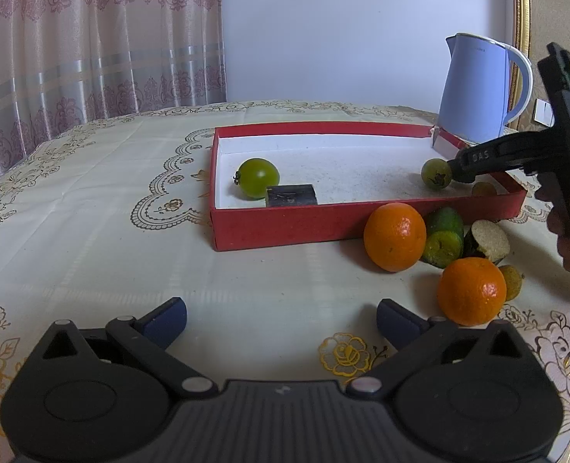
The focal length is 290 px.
### Roughly how far is the dark block at <291, 195> from the green tomato at <258, 177> in the actual scene, in cm? Answer in JSON.
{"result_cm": 5.2}

### Out of the green tomato at <258, 177> and the curtain at <97, 52>, which one is the farther away? Answer in JSON.
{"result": "curtain"}

### Tell me how far it is between the tray at <290, 224> and the patterned cloth at <97, 219>. Report lengths in cm. Answer in JSON.
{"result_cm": 17.9}

### As seen in the photo, which lies farther from the camera: the patterned cloth at <97, 219> or the small green fruit at <436, 173>? Answer in JSON.
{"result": "small green fruit"}

### Along the viewing direction, how far away is the tray at <290, 224>, in cm? Answer in JSON.
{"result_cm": 18.7}

### What's the z-distance of the surface at <112, 110> from the camera, in cm? Answer in JSON.
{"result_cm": 79.6}

